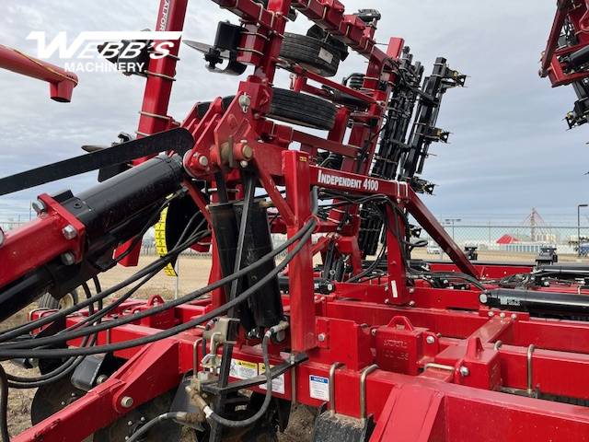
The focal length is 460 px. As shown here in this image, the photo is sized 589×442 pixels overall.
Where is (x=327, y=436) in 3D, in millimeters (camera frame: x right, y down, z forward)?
(133, 873, 1864)

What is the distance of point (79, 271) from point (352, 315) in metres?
2.21

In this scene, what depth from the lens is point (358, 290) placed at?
3873mm

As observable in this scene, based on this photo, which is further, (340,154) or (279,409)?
(340,154)

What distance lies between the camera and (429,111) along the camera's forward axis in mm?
8086

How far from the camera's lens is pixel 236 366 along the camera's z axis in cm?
231

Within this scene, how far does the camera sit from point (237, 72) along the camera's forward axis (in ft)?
12.7

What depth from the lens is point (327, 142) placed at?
5.29 metres

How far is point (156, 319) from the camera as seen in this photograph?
3.24 m

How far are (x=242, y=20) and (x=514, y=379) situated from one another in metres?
3.09

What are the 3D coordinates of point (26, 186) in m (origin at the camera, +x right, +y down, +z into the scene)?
(-0.90, -0.12, 1.54)

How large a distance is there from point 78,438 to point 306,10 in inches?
159

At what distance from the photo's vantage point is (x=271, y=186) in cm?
212

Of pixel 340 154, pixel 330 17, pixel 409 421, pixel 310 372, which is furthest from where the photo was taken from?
pixel 340 154

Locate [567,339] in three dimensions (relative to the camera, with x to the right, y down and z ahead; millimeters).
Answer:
(1578, 684, 2652)

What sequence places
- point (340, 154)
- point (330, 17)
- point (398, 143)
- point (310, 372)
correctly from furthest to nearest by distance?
point (398, 143)
point (340, 154)
point (330, 17)
point (310, 372)

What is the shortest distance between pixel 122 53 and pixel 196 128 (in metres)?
2.06

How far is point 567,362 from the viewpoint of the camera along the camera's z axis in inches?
82.2

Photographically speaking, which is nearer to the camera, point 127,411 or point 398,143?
point 127,411

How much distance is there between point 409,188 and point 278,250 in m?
1.86

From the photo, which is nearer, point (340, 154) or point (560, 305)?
point (560, 305)

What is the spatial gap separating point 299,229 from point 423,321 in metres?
1.61

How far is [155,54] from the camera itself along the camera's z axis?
360cm
